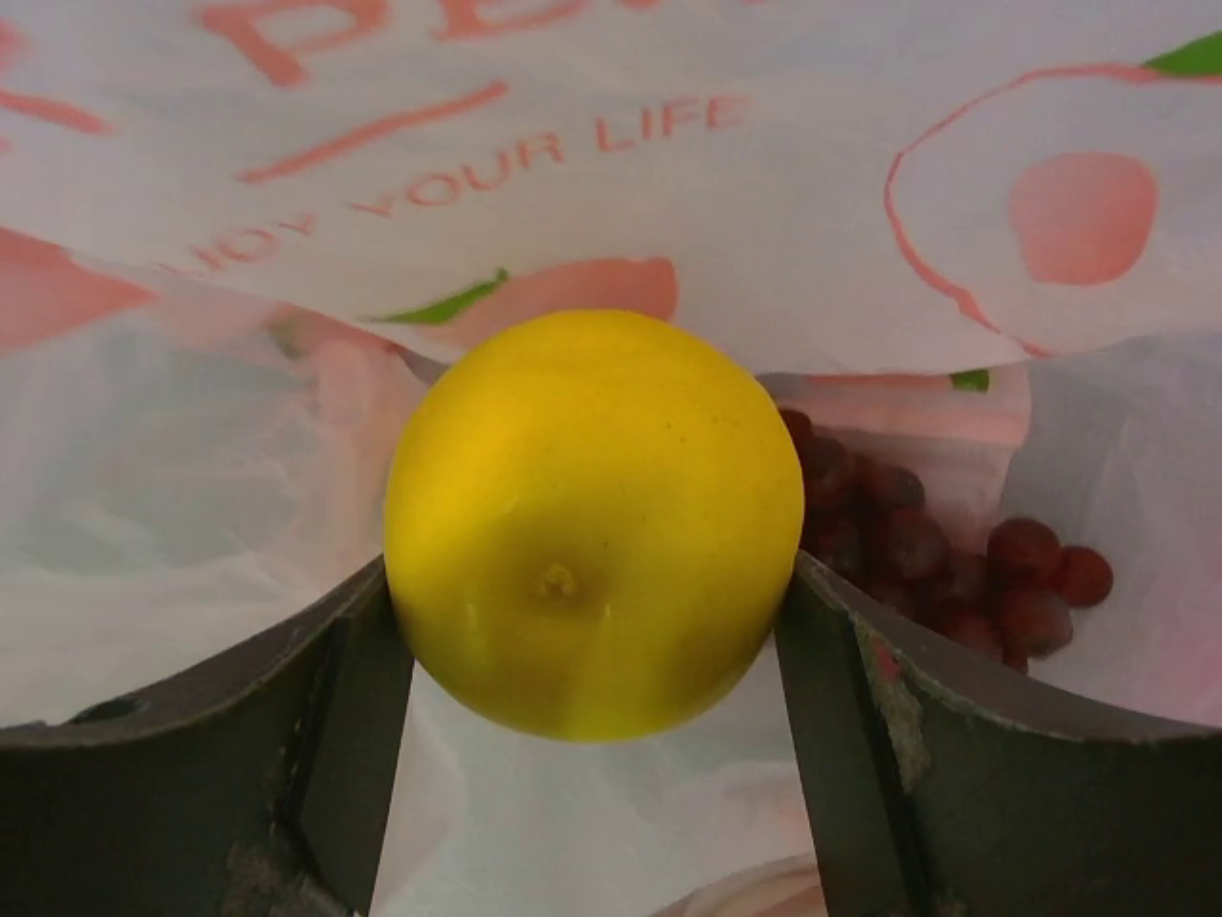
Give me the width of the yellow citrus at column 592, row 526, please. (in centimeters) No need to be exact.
7 cm
